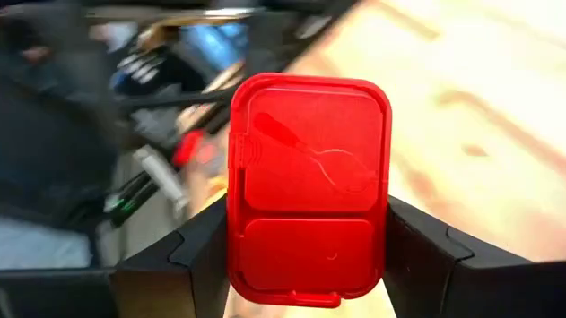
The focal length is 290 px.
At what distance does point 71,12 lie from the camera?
14.8 cm

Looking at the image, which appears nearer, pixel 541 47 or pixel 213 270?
pixel 213 270

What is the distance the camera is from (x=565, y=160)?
0.27m

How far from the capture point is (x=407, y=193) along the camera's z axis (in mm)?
348

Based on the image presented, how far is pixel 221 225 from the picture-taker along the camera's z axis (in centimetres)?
7.9

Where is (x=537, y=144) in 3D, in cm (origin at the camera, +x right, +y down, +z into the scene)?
(25.4, -1.4, 29.0)

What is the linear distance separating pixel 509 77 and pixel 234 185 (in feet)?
1.25

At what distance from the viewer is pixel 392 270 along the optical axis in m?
0.09

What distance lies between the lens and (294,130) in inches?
3.33

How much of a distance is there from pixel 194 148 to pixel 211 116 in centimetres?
14.7

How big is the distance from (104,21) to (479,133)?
1.195 ft

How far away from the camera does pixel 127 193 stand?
75.3cm

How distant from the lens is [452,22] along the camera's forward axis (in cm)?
40.7

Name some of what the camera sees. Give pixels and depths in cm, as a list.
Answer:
- red-lidded food cup (308, 200): 8.6 cm

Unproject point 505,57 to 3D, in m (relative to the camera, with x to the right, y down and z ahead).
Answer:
(0.263, -0.120, 0.344)

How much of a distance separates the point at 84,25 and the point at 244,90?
13.0 cm

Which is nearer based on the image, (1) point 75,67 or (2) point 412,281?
(2) point 412,281

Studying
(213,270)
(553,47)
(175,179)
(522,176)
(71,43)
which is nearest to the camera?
(213,270)
